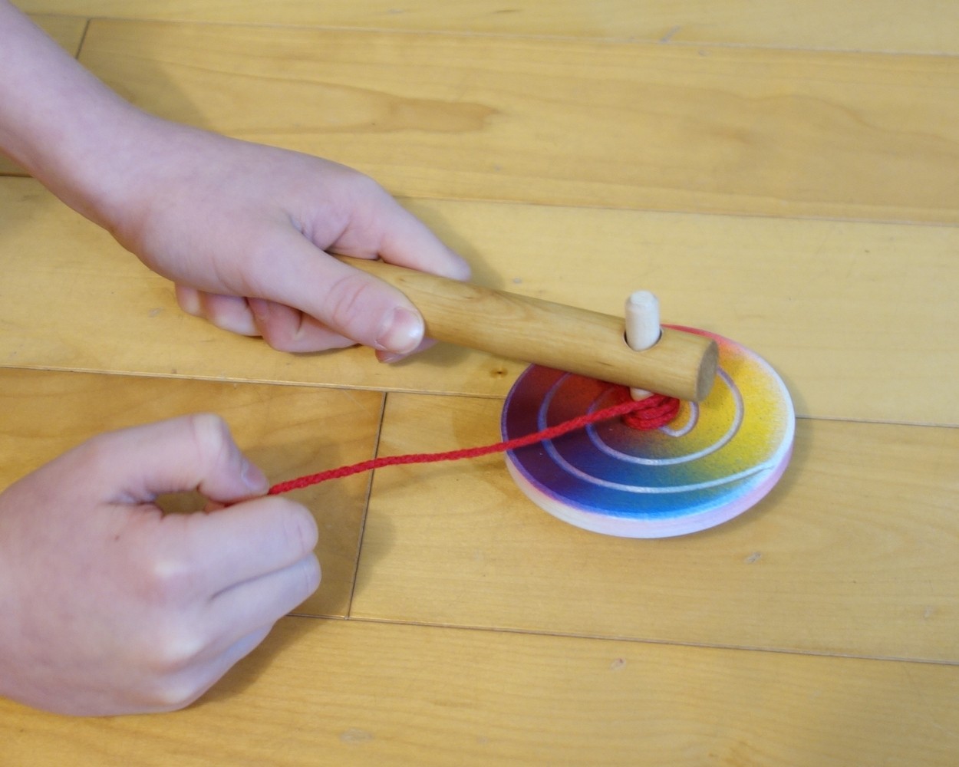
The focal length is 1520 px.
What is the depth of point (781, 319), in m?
0.458
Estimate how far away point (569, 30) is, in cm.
54.5
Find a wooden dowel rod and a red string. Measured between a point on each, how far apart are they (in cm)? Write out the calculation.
Wooden dowel rod: pixel (553, 334), depth ≈ 40.5 cm
Red string: pixel (625, 409), depth ≈ 41.4 cm
Difference across the image ≈ 2.8 cm
Depth difference = 41.4 − 40.5 = 0.9 cm
Total distance = √(difference across the image² + depth difference²) = √(2.8² + 0.9²) = 2.9 cm
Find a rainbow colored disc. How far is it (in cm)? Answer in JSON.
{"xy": [651, 460], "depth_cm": 41.7}
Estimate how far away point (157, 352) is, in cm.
46.5
